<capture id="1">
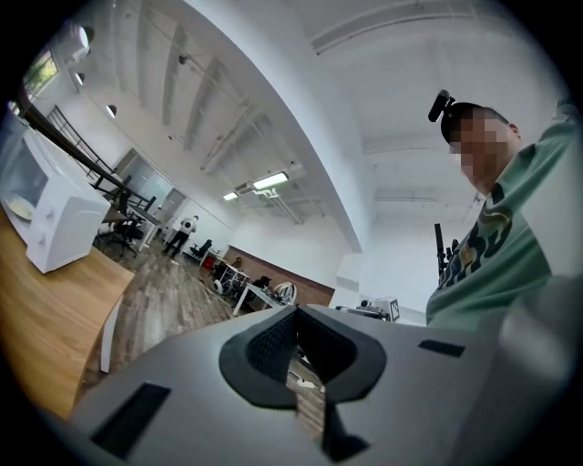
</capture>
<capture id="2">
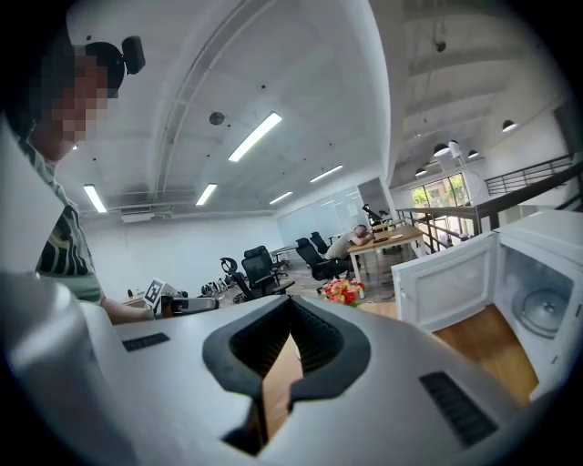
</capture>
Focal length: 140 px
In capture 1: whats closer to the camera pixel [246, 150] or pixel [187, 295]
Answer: pixel [187, 295]
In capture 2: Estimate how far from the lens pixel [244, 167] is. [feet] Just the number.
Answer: 13.1
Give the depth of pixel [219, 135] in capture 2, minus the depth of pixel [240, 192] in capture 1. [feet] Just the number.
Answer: -4.9
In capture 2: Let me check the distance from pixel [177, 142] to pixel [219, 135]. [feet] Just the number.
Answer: 2.9
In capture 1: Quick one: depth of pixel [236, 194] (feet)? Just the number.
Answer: 14.3
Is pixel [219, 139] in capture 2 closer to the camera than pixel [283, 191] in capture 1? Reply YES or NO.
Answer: YES.
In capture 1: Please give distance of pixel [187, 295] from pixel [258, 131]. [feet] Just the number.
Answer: 11.0
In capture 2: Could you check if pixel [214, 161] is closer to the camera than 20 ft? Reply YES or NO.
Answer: YES.
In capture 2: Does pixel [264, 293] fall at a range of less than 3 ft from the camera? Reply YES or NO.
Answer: NO.
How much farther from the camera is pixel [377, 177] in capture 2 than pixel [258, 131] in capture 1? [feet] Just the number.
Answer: 7.3
